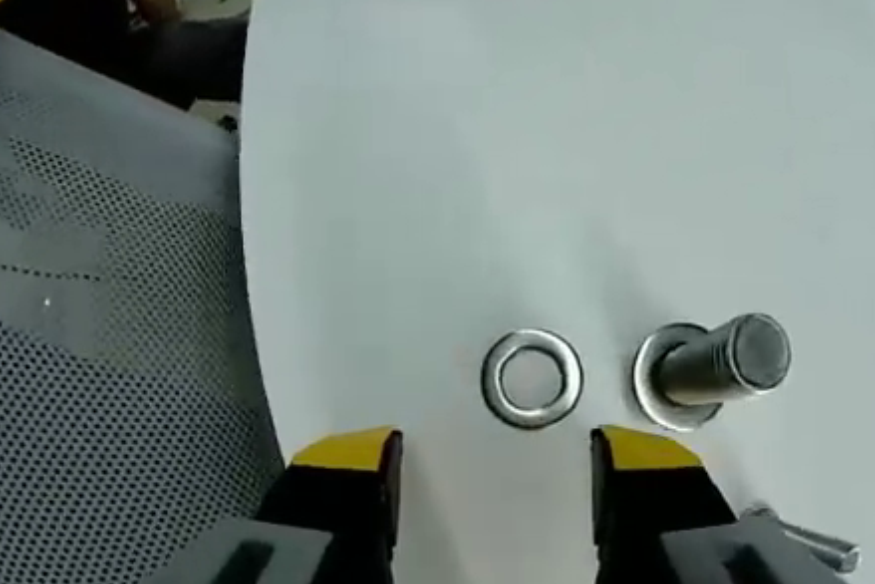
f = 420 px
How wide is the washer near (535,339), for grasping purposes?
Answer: 3.6 cm.
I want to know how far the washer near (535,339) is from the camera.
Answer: 15.0 cm.
